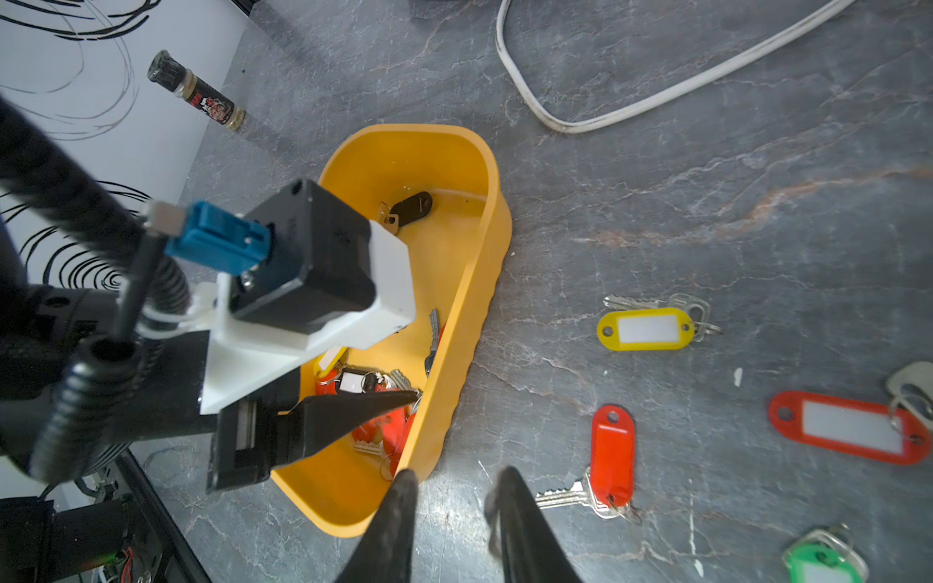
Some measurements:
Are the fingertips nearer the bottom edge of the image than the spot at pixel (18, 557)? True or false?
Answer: False.
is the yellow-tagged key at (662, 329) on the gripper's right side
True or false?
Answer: True.
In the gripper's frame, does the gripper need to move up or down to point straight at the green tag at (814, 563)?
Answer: Down.
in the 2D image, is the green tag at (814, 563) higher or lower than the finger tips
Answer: Lower.
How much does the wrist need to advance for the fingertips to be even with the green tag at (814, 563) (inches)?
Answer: 0.6 inches.
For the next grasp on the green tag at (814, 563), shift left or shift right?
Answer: Right.
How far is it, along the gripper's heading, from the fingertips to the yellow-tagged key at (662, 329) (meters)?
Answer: 0.094 meters.
